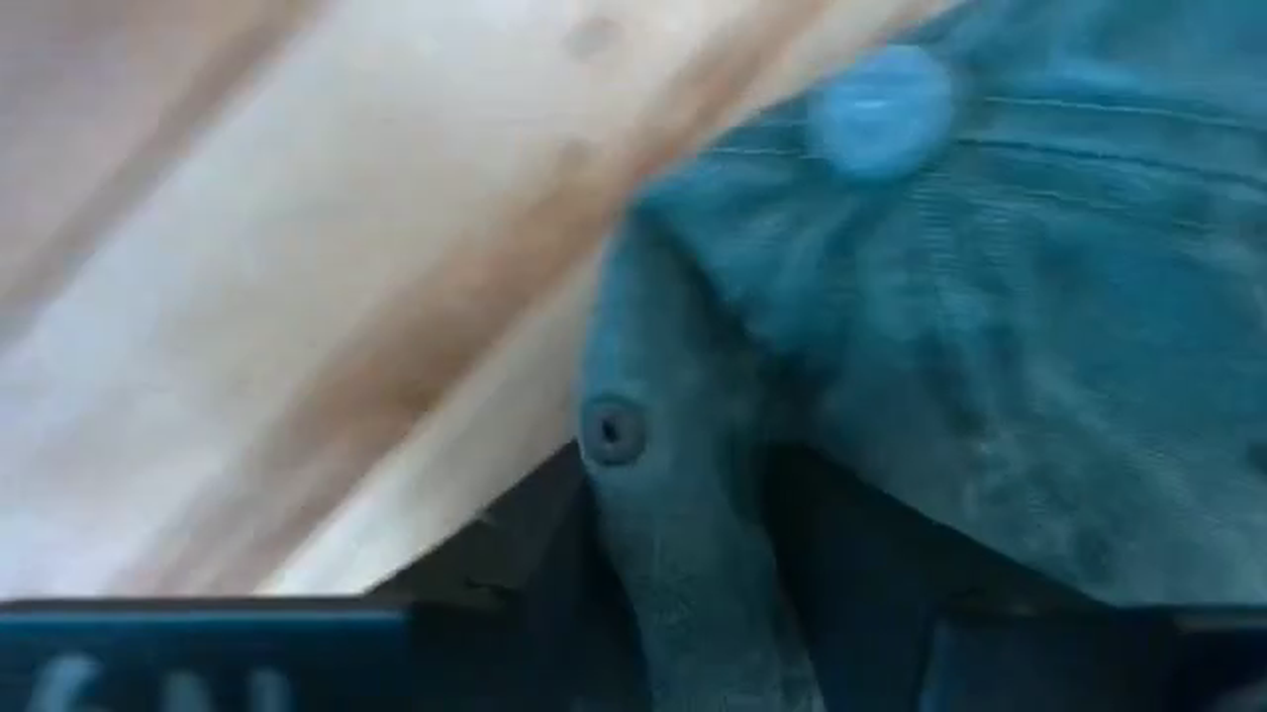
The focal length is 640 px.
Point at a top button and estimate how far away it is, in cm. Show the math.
Position in the image: (881, 107)
Edges: (824, 156), (952, 74)
Size in the image = sqrt((952 - 824)**2 + (156 - 74)**2) = 152 px
Actual size ~ 2.1 cm
Depth = focal length * actual size / size in the image = 640 * 2.1 / 152 = 8.8 cm
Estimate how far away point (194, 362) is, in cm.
8.1
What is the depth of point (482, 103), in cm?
8.2
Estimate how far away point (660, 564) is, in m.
0.09
